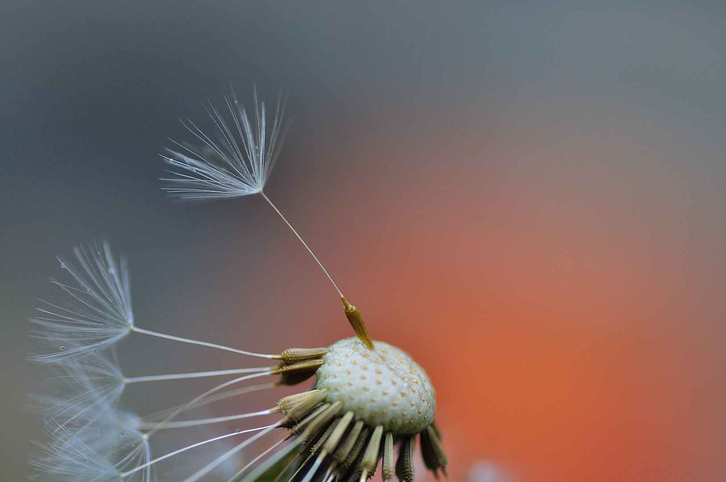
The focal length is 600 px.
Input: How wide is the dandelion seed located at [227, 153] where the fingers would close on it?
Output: 0.7 cm.
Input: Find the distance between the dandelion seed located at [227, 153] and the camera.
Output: 4.4 cm.
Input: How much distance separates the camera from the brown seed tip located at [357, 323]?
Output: 3.9 cm.
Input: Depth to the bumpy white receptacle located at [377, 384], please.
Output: 3.4 cm.
